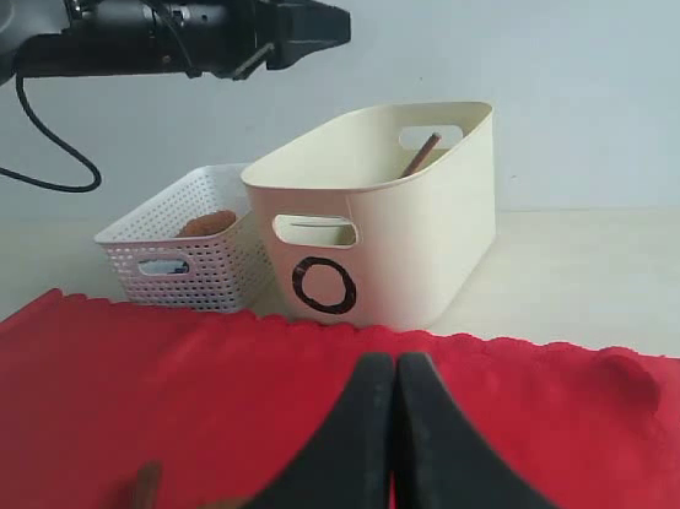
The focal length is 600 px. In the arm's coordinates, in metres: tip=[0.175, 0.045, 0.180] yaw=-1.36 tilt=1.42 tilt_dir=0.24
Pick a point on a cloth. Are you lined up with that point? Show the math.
Cloth: pixel (113, 388)
Where the gripper would land, going straight down: below the picture
Offset right in the picture: about -0.248 m
Offset up in the picture: about 0.262 m
Picture right, in the arm's axes = (cos(yaw), sin(yaw)) = (cos(-1.36), sin(-1.36)) = (0.209, -0.978)
Picture up, in the arm's axes = (-sin(yaw), cos(yaw)) = (0.978, 0.209)
Move = offset right * picture right + offset up * picture up = -0.248 * (0.209, -0.978) + 0.262 * (0.978, 0.209) = (0.204, 0.297) m
Target = tip + move = (0.175, 0.045) + (0.204, 0.297) = (0.379, 0.342) m
Distance to move = sqrt(0.204^2 + 0.297^2) = 0.360 m
Lined up (within 0.02 m)? 0.360 >= 0.02, so no
